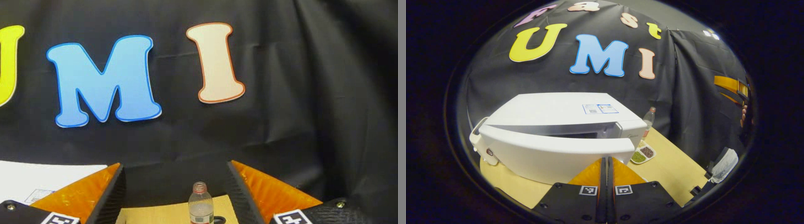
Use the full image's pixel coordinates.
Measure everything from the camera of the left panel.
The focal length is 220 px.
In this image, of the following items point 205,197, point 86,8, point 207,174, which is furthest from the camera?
point 207,174

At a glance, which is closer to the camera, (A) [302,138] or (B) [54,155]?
(B) [54,155]

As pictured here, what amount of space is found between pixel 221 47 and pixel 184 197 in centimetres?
59.7

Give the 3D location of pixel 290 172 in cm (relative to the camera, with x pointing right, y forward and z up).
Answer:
(36.1, 78.0, -28.3)

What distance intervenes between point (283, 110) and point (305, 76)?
0.547 feet

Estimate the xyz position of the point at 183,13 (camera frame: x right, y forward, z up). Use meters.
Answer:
(-0.045, 0.657, 0.369)

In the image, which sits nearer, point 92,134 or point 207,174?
point 92,134

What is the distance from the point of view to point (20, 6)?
45.6cm

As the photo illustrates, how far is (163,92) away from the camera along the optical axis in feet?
2.21

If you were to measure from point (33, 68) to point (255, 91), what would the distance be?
2.470ft

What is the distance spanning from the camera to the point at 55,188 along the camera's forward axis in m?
0.36

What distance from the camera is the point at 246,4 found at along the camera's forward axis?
707 millimetres

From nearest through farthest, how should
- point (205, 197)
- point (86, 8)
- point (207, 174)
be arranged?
point (205, 197)
point (86, 8)
point (207, 174)

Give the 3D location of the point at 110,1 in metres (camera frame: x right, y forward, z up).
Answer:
(-0.285, 0.577, 0.401)

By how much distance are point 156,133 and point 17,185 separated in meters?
0.45

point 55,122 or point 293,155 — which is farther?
point 293,155

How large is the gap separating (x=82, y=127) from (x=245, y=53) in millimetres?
614

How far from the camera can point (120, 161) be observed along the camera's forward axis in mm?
652

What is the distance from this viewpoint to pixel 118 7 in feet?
1.94

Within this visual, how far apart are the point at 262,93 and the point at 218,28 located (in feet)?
1.00

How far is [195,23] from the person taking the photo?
2.206 feet

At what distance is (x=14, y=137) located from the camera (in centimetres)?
52.7

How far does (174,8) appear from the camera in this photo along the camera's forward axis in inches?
25.43
